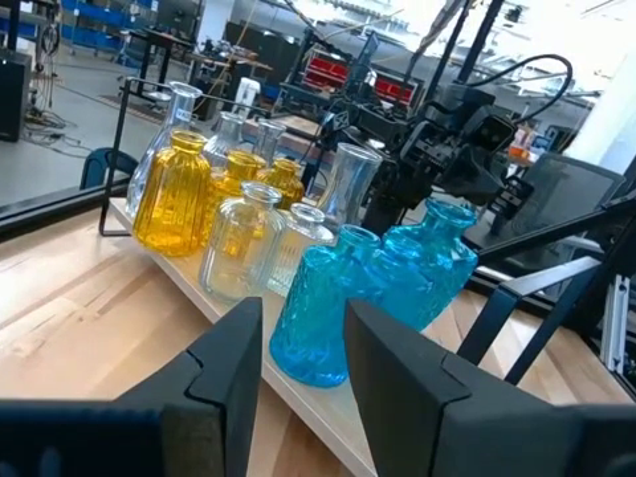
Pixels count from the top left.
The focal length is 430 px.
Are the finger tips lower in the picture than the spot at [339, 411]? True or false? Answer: false
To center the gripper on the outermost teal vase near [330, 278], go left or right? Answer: right
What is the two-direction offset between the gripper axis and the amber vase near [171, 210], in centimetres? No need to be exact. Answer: left: 10 centimetres / down: 5 centimetres
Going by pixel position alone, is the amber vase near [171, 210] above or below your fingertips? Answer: above
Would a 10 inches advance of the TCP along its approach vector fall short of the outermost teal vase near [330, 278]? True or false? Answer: false
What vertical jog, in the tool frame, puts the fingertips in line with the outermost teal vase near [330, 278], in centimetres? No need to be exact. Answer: down: 7 centimetres
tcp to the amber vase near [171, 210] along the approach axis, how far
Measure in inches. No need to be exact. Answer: ~11 inches
